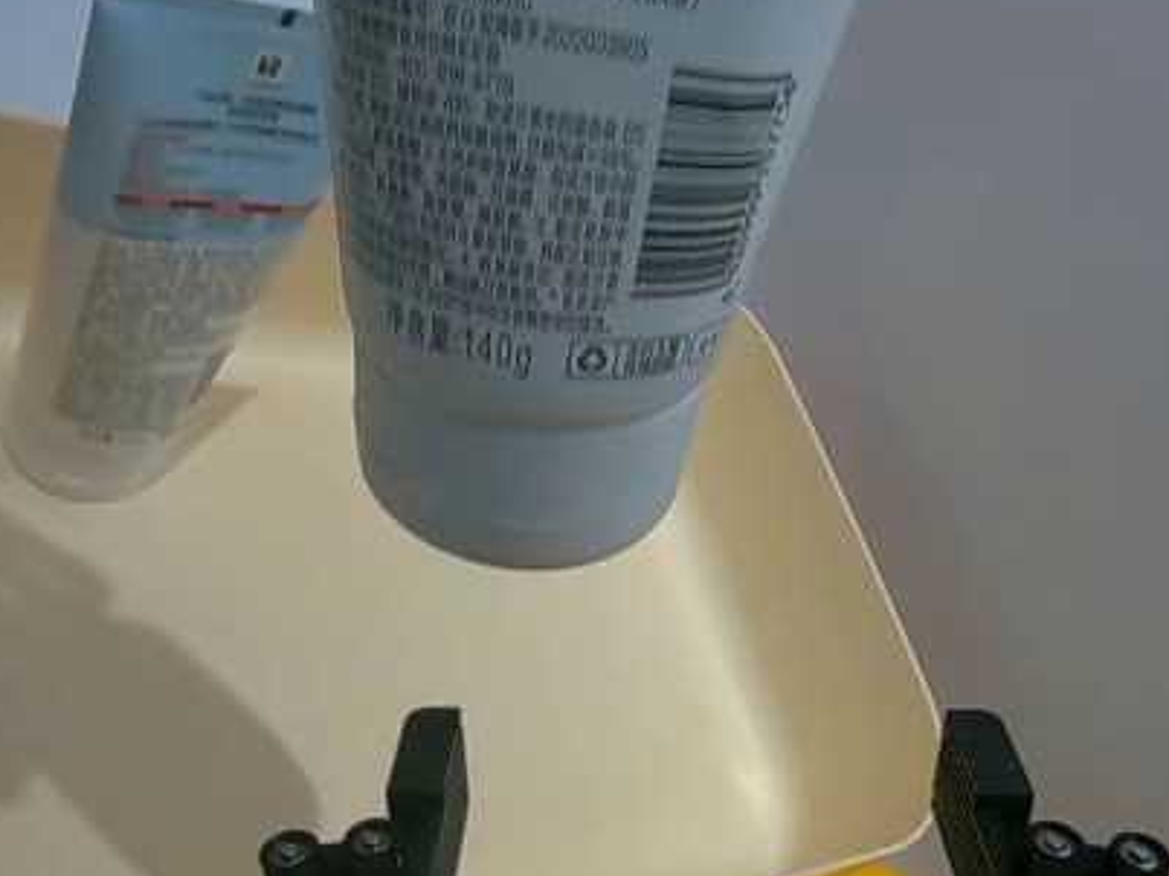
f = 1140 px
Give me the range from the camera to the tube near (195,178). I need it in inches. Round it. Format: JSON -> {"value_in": 10}
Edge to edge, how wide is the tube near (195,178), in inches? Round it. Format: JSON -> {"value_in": 2}
